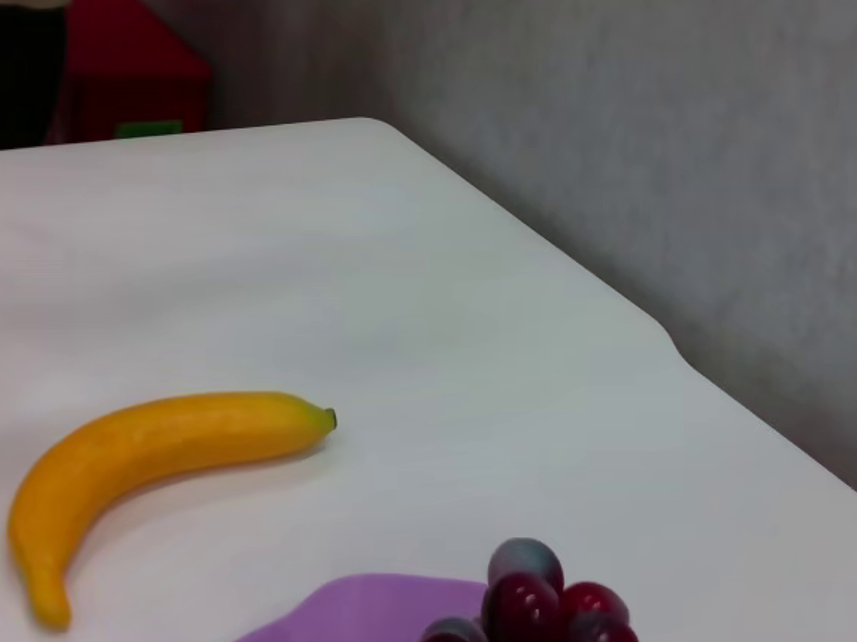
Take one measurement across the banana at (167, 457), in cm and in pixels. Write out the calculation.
True span ≈ 15.2 cm
Edges: (18, 568), (256, 393)
Span in pixels = sqrt((256 - 18)^2 + (568 - 393)^2) = 295 px
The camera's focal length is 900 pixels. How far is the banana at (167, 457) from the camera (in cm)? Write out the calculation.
Distance from the camera = focal length * true span / span in pixels = 900 * 15.2 / 295 = 46.4 cm
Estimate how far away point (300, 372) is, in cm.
59.6
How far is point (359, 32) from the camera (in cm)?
109.7
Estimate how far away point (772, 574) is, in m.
0.547
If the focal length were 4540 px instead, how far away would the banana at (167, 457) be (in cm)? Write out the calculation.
Distance from the camera = focal length * true span / span in pixels = 4540 * 15.2 / 295 = 233.9 cm
